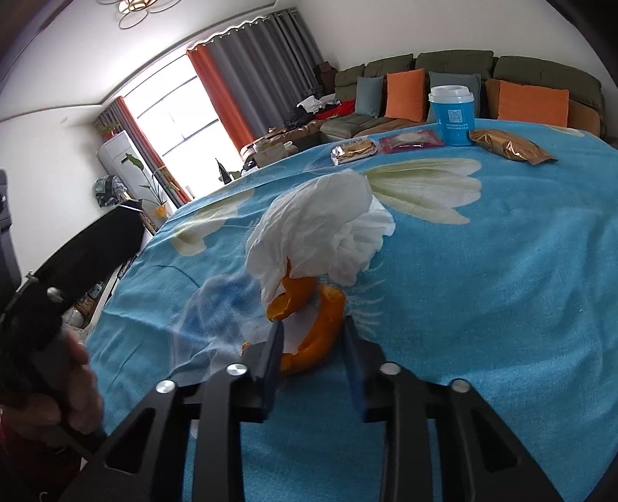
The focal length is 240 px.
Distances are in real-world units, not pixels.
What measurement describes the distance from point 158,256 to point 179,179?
3911 mm

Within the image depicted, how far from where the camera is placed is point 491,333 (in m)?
0.086

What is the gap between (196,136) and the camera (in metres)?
3.235

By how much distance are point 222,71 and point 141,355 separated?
12.996 ft

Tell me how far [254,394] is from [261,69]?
4.036m

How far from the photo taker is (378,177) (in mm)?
235

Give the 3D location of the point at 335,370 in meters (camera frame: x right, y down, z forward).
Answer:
(0.014, 0.060, 0.108)

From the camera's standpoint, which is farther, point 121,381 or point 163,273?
point 163,273

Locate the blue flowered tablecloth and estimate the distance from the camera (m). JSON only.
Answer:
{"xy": [503, 290], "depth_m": 0.098}

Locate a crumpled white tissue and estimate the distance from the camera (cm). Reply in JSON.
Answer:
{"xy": [320, 239], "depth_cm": 12.8}

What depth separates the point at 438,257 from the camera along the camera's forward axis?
5.33 inches

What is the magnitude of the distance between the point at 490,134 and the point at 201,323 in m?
0.367

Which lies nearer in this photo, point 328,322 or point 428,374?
point 428,374

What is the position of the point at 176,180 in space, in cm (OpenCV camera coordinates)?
(-216.0, -119.0, 336.6)

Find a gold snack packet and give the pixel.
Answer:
(511,148)

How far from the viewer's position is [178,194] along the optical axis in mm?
3380

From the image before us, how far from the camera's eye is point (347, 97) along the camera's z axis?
7.515 ft

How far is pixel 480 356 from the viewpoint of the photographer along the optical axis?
8.1 cm

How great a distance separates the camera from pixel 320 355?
0.112 m

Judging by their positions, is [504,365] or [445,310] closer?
[504,365]

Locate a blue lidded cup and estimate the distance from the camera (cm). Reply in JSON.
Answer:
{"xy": [452, 114], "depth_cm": 21.5}
